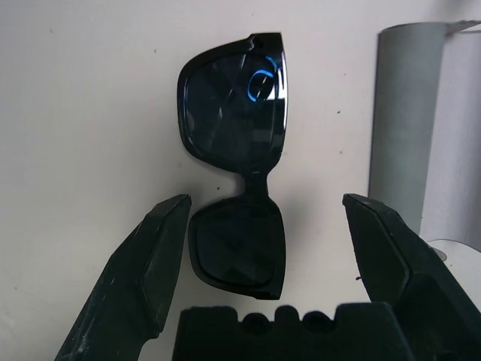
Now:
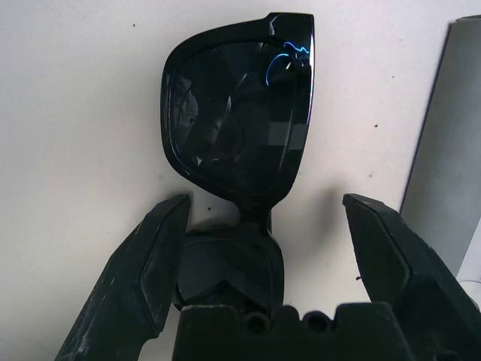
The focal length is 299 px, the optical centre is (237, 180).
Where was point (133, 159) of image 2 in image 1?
[157, 152]
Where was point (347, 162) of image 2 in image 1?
[321, 142]
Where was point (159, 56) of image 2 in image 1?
[173, 72]
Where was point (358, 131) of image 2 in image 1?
[326, 117]
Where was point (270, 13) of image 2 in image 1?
[250, 34]
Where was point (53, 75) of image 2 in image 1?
[98, 91]
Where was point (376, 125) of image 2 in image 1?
[338, 112]
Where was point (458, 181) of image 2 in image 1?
[405, 145]
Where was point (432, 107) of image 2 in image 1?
[378, 94]
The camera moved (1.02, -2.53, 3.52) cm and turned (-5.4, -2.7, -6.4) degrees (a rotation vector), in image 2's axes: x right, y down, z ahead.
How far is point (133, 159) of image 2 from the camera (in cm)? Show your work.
Match in image 1: (157, 152)
Lens distortion: small
Corrected for the turn = (157, 152) rotated by (5.4, 2.7, 6.4) degrees = (176, 116)
Shift in x = 176 - 133 = 43 px
Pixels from centre = 176 - 237 = -61 px
Depth = (focal length * move right - pixels from centre * move ahead) / shift = (299 * 1.02 - (-61) * 3.52) / 43 = (304.98 - (-214.72)) / 43 = 519.7 / 43 = 12.1 cm
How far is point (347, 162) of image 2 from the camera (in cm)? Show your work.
Match in image 1: (321, 142)
Lens distortion: small
Corrected for the turn = (321, 142) rotated by (5.4, 2.7, 6.4) degrees = (343, 123)
Shift in y = 123 - 162 = -39 px
Pixels from centre = 123 - 180 = -57 px
Depth = (focal length * move down - pixels from centre * move ahead) / shift = (299 * (-2.53) - (-57) * 3.52) / (-39) = (-756.47 - (-200.64)) / (-39) = -555.83 / (-39) = 14.3 cm
